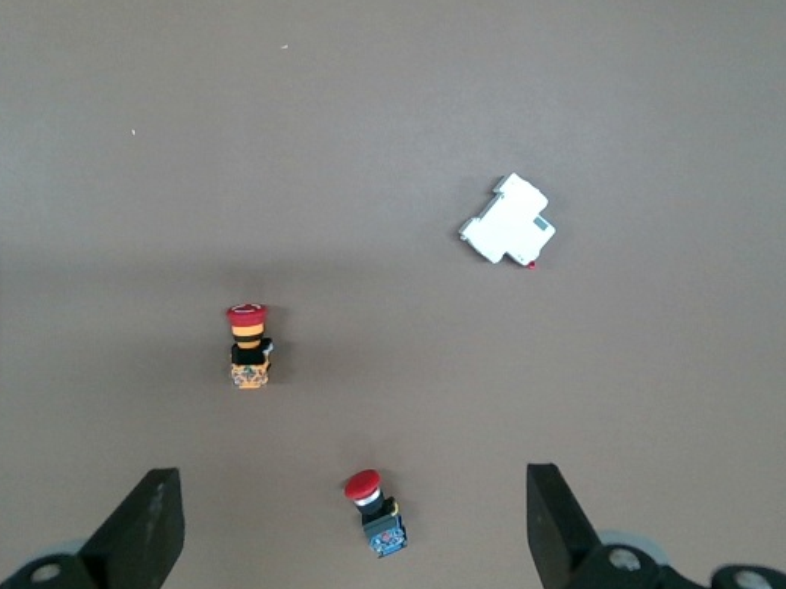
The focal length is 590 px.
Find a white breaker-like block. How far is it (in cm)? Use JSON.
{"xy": [512, 229], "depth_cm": 54.1}
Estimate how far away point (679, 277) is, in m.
0.581
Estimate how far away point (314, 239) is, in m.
0.574
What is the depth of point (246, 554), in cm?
60.7
